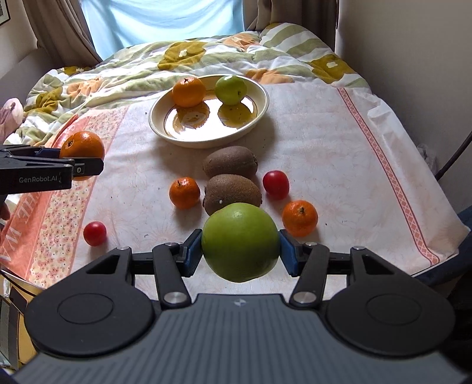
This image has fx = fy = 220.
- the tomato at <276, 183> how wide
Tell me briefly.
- Probably around 2.9 cm.
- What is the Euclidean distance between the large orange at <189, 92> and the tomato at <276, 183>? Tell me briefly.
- Close to 22.5 cm.
